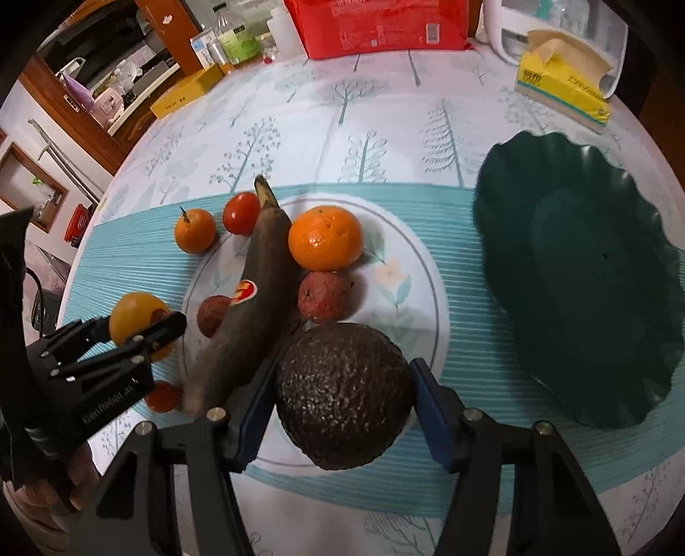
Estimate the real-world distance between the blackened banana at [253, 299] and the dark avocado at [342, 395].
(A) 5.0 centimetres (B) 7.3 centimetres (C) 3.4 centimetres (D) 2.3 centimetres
B
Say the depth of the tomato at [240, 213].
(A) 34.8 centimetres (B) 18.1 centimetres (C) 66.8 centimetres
B
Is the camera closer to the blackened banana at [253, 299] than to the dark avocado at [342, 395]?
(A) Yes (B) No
B
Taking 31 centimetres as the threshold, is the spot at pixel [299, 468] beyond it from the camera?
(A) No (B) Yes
A
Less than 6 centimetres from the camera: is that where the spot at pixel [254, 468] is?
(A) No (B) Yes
A
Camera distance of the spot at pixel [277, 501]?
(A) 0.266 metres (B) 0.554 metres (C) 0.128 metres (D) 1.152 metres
C
